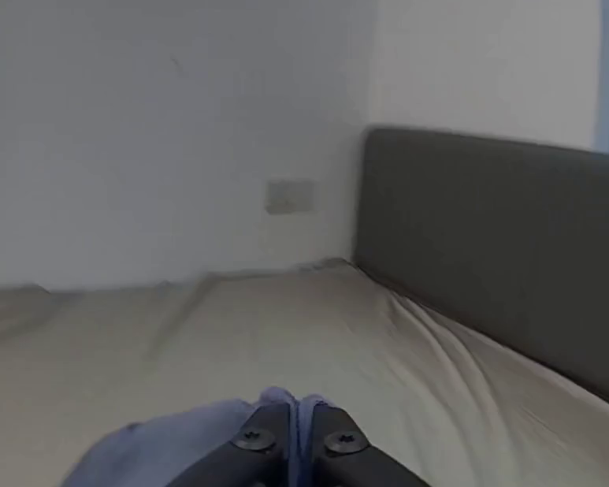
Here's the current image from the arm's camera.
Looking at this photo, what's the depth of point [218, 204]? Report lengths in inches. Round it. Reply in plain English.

The range from the camera to point [218, 204] is 53 inches.

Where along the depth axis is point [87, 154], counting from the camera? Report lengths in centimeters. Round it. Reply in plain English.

Seen from the camera, point [87, 154] lies at a depth of 112 centimeters.

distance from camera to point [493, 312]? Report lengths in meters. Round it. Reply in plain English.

Measured from the camera, point [493, 312] is 1.04 meters away.

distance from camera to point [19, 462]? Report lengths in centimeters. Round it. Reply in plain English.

Point [19, 462] appears at a camera distance of 55 centimeters.

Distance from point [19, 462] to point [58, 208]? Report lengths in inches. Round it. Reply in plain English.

The direct distance between point [58, 208] and point [19, 462] works out to 30 inches.

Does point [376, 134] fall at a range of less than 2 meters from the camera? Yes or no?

yes

